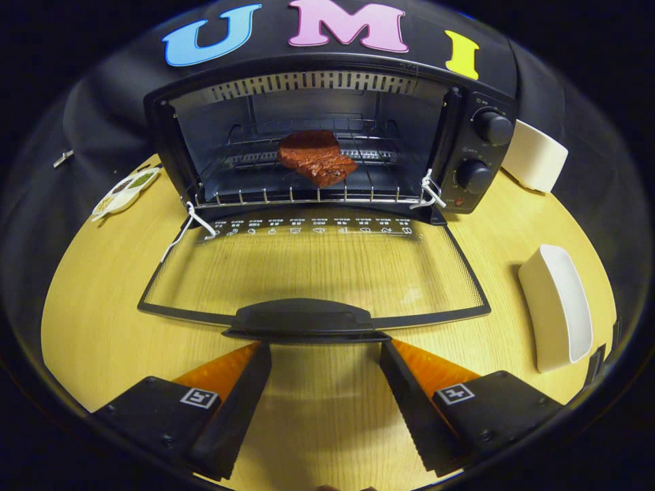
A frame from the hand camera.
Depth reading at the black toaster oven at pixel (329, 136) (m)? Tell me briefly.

Looks like 0.202 metres.

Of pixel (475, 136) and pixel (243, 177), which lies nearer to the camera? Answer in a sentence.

The nearer one is pixel (475, 136).

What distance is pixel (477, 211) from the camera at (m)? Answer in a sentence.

Its depth is about 0.268 metres.

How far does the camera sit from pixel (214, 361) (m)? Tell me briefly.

Depth: 0.099 metres.

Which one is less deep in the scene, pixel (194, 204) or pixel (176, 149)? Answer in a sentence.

That would be pixel (176, 149).

